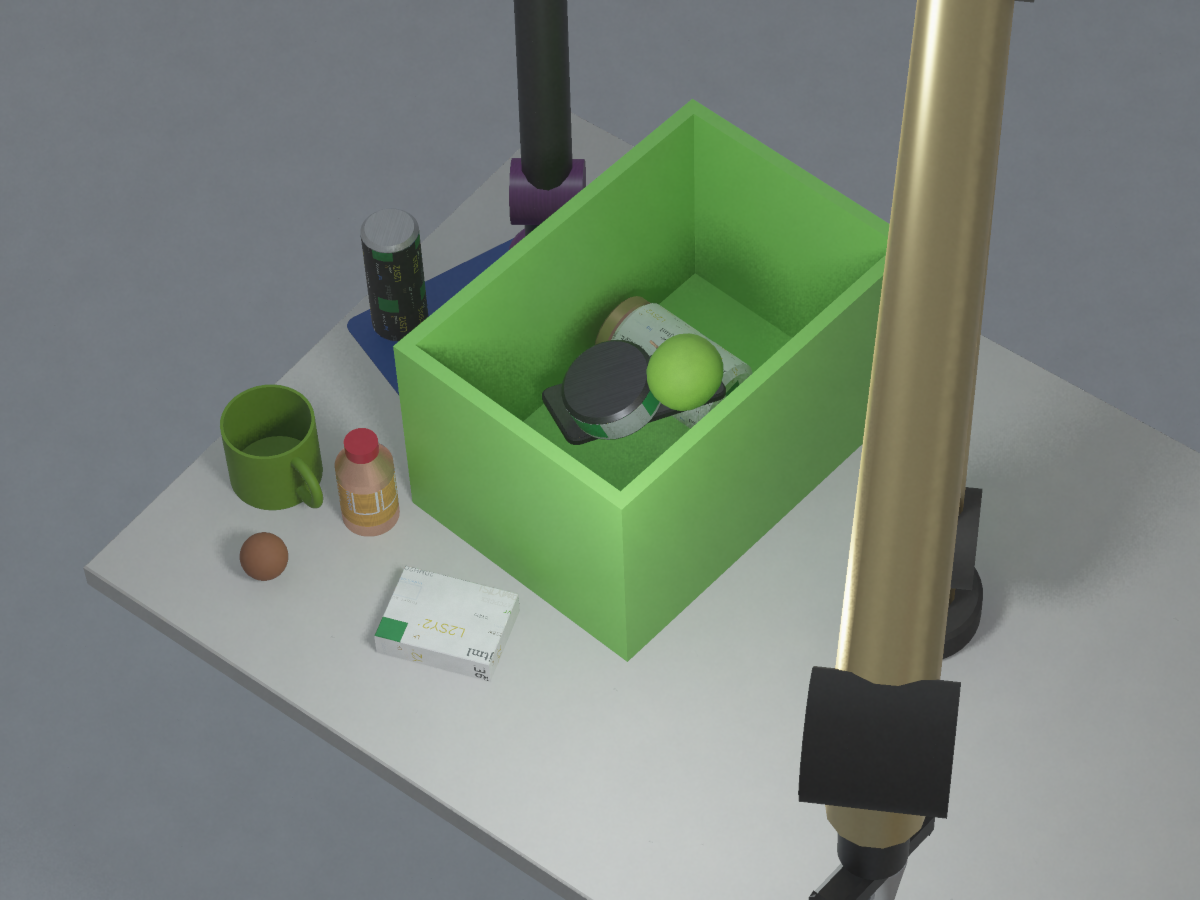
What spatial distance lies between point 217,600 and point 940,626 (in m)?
0.961

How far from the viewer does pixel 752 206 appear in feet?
9.693

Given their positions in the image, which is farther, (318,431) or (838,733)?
(318,431)

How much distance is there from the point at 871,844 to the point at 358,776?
151.0 centimetres

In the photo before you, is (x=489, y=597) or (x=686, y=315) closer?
(x=489, y=597)

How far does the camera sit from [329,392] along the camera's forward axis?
3028 mm

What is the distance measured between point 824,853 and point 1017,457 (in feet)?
1.475

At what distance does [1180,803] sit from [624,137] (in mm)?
1614

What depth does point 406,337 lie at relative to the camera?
9.117ft

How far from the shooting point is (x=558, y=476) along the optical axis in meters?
2.705

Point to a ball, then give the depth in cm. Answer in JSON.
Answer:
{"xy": [264, 556], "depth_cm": 286.8}

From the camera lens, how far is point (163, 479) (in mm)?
3815

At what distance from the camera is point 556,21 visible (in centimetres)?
286.5

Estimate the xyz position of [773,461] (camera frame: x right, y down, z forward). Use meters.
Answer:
(0.150, 0.010, 2.842)

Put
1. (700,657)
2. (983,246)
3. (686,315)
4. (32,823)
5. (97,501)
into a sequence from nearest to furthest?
1. (983,246)
2. (700,657)
3. (686,315)
4. (32,823)
5. (97,501)

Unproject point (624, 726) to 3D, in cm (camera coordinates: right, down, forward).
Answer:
(2.1, 23.5, 279.6)

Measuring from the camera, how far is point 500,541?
2.866 m

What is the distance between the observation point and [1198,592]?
9.395 feet
